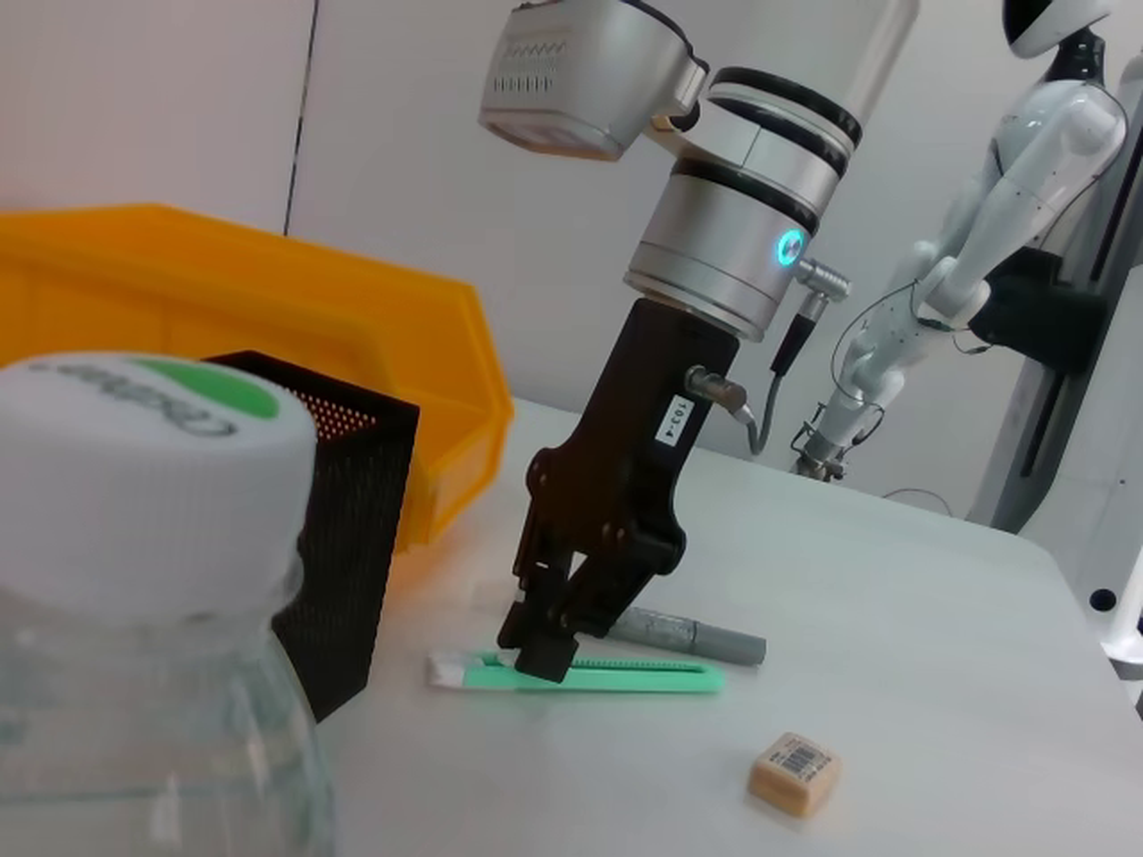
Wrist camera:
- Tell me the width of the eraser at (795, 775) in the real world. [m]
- 0.028 m wide.
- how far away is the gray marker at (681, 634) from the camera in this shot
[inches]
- 18.6 in, roughly.
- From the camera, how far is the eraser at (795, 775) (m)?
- Around 0.378 m.
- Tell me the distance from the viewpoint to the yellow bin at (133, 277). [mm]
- Roughly 439 mm from the viewpoint.
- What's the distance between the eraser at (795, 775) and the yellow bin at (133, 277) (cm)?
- I get 31.6 cm.
